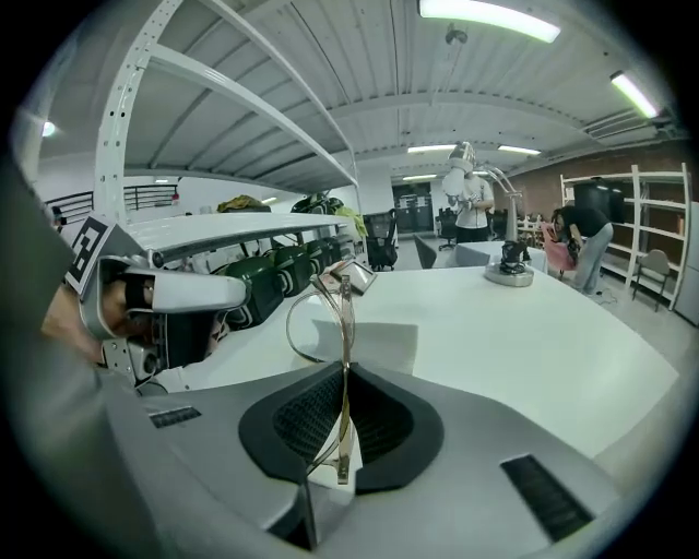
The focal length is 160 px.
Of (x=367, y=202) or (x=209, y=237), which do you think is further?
(x=367, y=202)

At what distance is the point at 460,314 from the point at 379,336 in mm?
186

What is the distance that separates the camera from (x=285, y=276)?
0.758 metres

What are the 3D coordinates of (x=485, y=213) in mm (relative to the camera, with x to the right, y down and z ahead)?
(1537, -749, 1487)

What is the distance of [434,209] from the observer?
14.394ft

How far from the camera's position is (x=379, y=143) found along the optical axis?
3.057 metres

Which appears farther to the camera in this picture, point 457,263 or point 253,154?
point 457,263

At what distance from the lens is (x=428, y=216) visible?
4.483m

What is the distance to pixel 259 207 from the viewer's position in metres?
0.772

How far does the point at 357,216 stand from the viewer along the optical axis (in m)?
1.439

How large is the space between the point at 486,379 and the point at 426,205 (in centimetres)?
529.7

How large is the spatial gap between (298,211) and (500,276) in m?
1.289

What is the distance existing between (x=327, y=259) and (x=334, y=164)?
2.187ft

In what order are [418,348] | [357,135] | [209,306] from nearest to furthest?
[209,306] < [418,348] < [357,135]

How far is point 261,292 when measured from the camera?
0.577 meters

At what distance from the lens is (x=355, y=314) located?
1.132 feet

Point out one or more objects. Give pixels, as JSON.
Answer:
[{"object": "glasses", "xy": [345, 326]}]

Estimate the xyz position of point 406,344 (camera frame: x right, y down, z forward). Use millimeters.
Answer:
(71, 82, 192)
